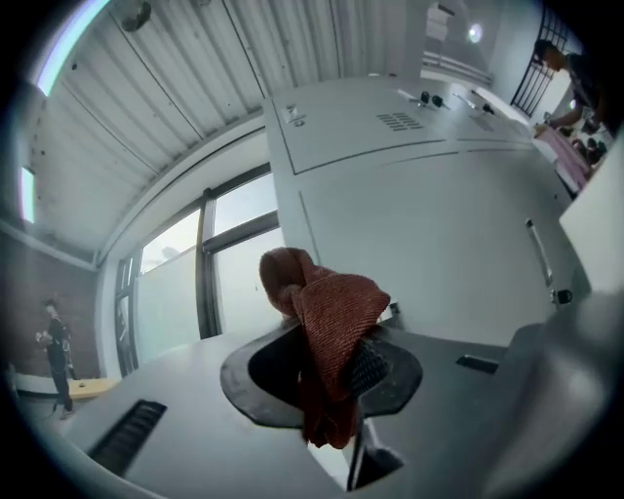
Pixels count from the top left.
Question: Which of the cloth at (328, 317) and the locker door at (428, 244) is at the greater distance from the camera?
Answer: the locker door

